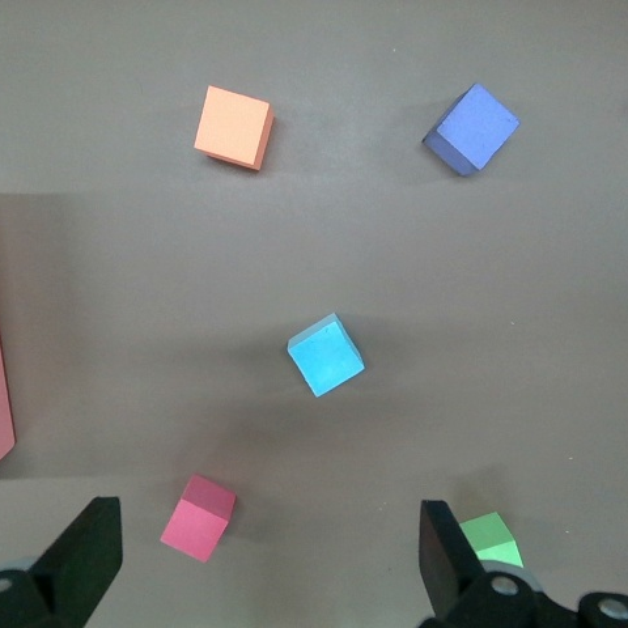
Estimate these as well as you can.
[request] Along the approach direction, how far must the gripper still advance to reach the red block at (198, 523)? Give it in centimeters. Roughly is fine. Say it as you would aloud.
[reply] thirty-eight centimetres
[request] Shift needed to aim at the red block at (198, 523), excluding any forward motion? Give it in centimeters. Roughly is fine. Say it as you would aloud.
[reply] eleven centimetres left, then twenty centimetres down
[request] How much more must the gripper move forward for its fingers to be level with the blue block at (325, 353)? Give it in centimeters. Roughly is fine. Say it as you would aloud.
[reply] thirty-six centimetres
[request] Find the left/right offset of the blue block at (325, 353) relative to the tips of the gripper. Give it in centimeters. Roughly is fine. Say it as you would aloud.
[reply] three centimetres right
